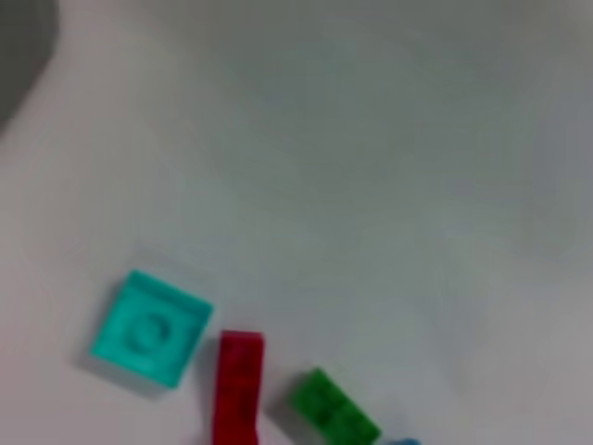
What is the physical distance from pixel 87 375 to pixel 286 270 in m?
0.079

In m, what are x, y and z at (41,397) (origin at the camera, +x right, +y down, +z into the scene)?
(-0.085, 0.058, 0.193)

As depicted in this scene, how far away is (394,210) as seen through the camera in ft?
0.751

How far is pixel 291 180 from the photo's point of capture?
223 mm

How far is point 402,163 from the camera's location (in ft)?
0.766

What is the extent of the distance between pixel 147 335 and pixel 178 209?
4.8 centimetres

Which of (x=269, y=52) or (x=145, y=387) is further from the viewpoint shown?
(x=269, y=52)

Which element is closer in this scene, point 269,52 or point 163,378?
point 163,378

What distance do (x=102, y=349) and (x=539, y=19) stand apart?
234mm

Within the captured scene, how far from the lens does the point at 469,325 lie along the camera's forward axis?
22.5cm

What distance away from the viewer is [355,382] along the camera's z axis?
8.38 inches

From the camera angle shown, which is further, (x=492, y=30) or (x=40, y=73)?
(x=492, y=30)

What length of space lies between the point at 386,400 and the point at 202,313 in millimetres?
77

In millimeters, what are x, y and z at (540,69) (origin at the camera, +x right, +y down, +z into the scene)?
(112, -70, 255)

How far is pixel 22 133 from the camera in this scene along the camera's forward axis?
0.208m

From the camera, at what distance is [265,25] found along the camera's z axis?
0.769 feet

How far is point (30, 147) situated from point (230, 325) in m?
0.098

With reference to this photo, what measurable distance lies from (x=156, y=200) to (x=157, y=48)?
2.42 inches

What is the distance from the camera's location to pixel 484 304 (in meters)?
0.228

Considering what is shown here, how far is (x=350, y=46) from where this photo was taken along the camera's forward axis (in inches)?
9.44

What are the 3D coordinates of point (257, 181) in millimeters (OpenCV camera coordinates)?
(-13, -18, 221)
